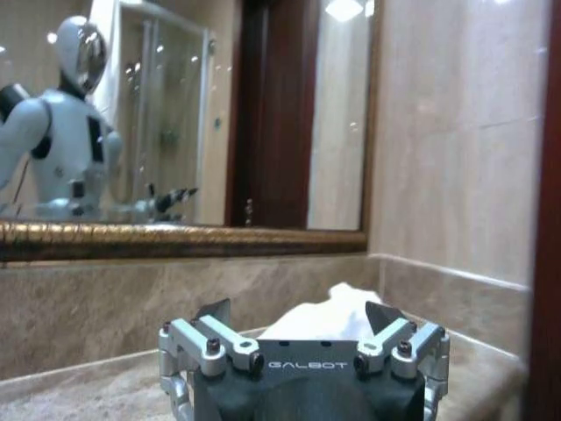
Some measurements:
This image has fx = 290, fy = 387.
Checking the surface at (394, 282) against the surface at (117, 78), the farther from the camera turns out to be the surface at (117, 78).
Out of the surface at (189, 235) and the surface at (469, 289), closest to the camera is the surface at (189, 235).
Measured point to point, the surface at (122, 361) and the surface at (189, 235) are 7.1 inches apart.
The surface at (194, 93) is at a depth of 81.4 inches.
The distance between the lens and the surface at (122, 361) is 17.5 inches.
